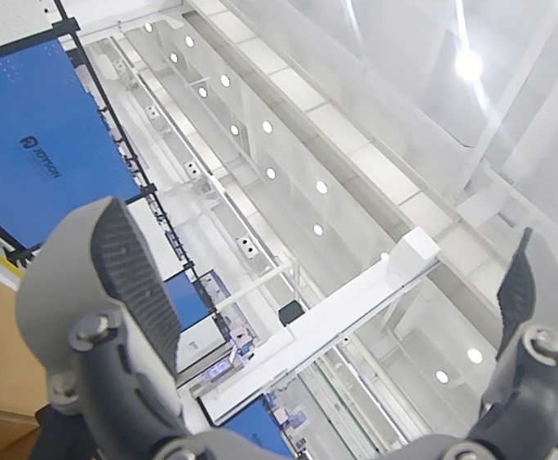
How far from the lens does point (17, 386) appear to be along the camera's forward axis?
1.539 feet

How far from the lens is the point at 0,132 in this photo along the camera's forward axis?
2292mm

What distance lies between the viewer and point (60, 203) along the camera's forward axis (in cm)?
286.8

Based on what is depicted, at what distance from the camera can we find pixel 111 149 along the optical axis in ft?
9.004

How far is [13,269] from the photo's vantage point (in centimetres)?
296.8

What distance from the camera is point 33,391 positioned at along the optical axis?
0.500 metres

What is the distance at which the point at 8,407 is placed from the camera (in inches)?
17.86

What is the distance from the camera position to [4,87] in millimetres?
2129

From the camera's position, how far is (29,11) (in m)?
1.926
